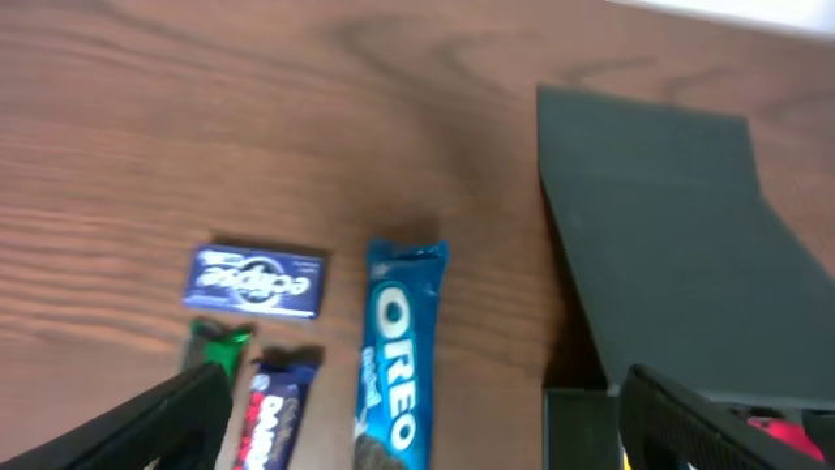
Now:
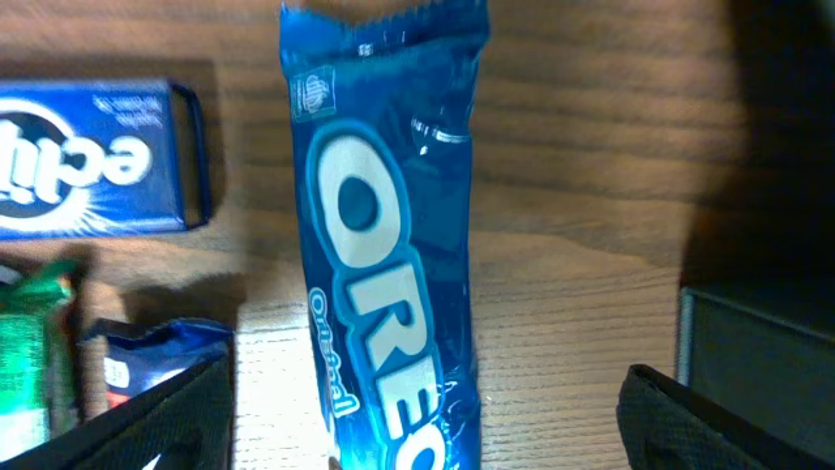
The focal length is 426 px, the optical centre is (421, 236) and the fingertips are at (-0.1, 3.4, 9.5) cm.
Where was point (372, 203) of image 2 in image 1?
[400, 312]
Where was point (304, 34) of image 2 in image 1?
[381, 249]
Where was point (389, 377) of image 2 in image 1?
[395, 387]
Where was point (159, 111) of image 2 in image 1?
[317, 268]
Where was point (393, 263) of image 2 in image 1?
[403, 337]
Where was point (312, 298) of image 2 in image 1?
[365, 352]
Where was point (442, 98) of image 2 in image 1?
[430, 278]
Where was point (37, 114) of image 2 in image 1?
[272, 263]
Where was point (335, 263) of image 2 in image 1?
[379, 335]
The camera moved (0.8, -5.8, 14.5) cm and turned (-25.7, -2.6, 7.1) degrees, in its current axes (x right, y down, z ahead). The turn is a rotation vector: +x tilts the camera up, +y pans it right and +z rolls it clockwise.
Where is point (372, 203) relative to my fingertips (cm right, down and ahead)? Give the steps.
In image 1: (400, 312)
Lens distortion: small
Without the rotation = (400, 312) rotated by (25.7, 2.6, -7.1) degrees = (417, 119)
Disparity in y = 119 − 203 = -84 px
Pixels from centre = 119 − 236 = -117 px
Depth = (focal length × move down − pixels from centre × move ahead) / disparity = (426 × (-5.8) − (-117) × 14.5) / (-84) = (-2470.8 − (-1696.5)) / (-84) = -774.3 / (-84) = 9.2 cm
Right of the camera = (x − centre x) × depth / focal length = (372 − 421) × 9.2 / 426 = -1.1 cm
Down from the camera = (y − centre y) × depth / focal length = (203 − 236) × 9.2 / 426 = -0.7 cm
From the fingertips = (right, down, depth) − fingertips = (-1.1, -0.7, 9.2) − (-0.1, 3.4, 9.5) = (-1.0, -4.1, -0.3) cm
Between the fingers? no
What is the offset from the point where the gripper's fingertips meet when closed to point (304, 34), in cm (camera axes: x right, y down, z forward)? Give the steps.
In image 1: (381, 249)
Lens distortion: small
Without the rotation = (381, 249) rotated by (25.7, 2.6, -7.1) degrees = (387, 52)
Disparity in x = 387 − 304 = 83 px
Pixels from centre = 387 − 421 = -34 px
Depth = (focal length × move right − pixels from centre × move ahead) / disparity = (426 × 0.8 − (-34) × 14.5) / 83 = (340.8 − (-493)) / 83 = 833.8 / 83 = 10.0 cm
Right of the camera = (x − centre x) × depth / focal length = (304 − 421) × 10.0 / 426 = -2.7 cm
Down from the camera = (y − centre y) × depth / focal length = (34 − 236) × 10.0 / 426 = -4.7 cm
From the fingertips = (right, down, depth) − fingertips = (-2.7, -4.7, 10.0) − (-0.1, 3.4, 9.5) = (-2.6, -8.1, 0.5) cm
Between the fingers? no
